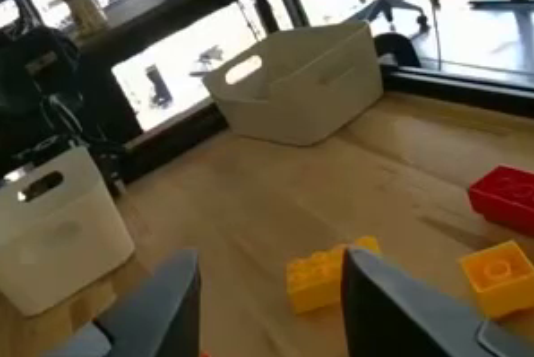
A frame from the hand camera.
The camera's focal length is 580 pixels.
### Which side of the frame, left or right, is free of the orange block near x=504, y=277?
Left

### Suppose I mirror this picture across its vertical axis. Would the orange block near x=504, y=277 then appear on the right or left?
Left

